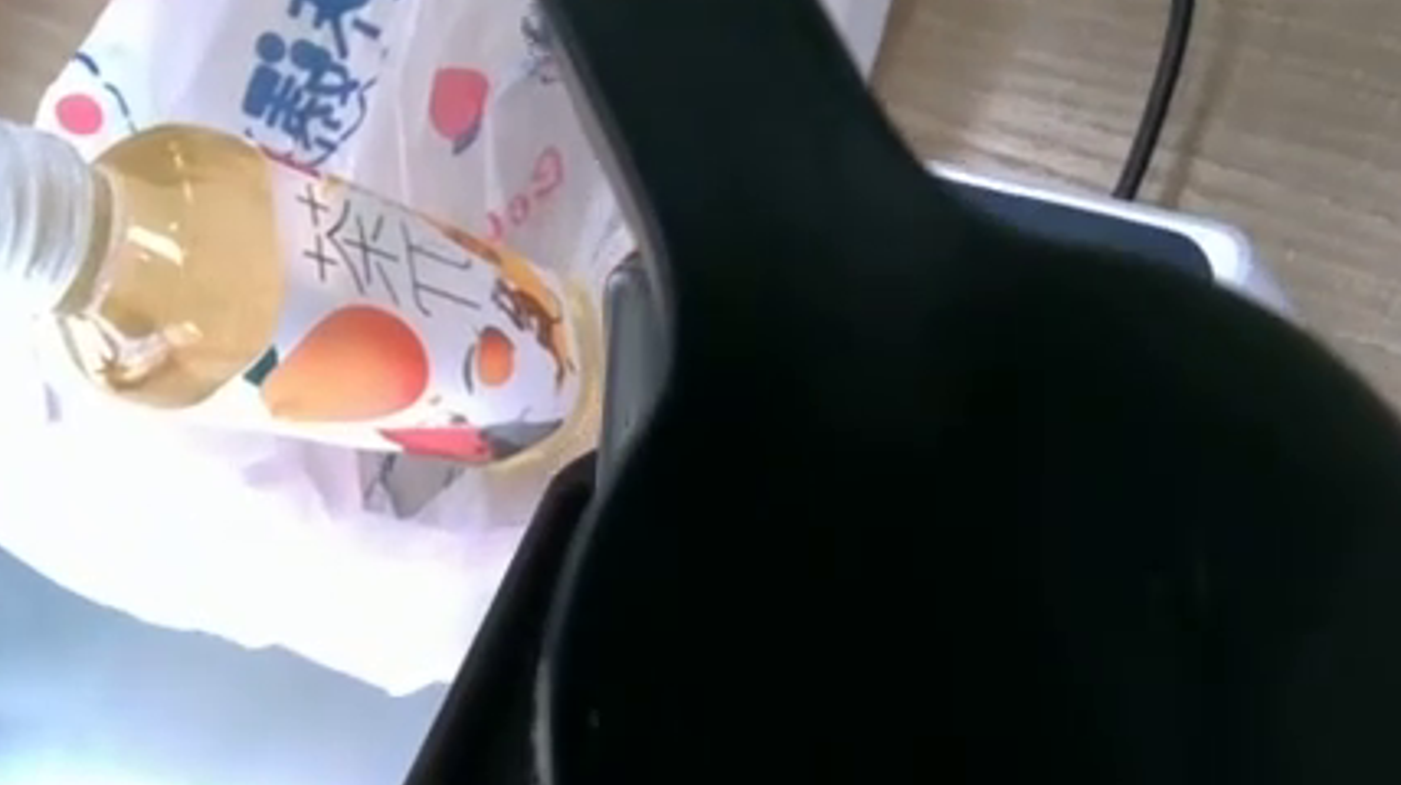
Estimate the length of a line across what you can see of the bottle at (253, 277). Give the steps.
True size ≈ 6.4 cm
Endpoints: (225, 419), (276, 163)
Apparent size = √((276 − 225)² + (419 − 163)²) = 261 px
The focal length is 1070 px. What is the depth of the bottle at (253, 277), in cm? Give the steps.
Distance = focal length × true size / apparent size = 1070 × 6.4 / 261 = 26.2 cm
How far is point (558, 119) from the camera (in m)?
0.37
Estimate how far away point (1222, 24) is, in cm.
26.7
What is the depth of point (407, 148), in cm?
39.0
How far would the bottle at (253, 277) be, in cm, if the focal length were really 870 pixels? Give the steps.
Distance = focal length × true size / apparent size = 870 × 6.4 / 261 = 21.3 cm
